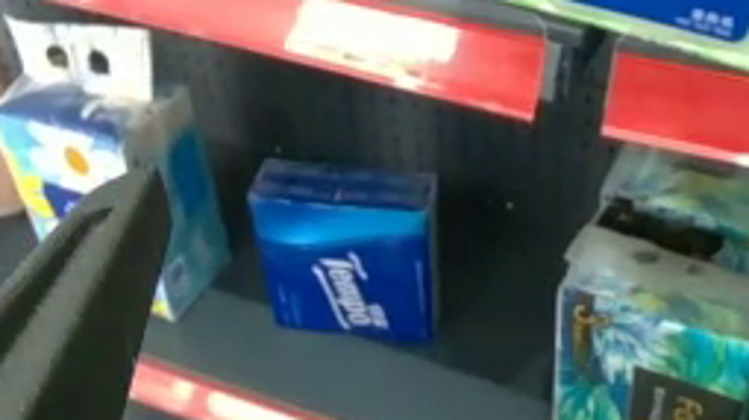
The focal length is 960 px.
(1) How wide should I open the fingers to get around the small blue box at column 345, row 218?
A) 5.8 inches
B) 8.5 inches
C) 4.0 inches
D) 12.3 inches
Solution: A) 5.8 inches
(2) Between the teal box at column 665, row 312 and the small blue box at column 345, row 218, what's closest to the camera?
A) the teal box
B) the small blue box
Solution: A) the teal box
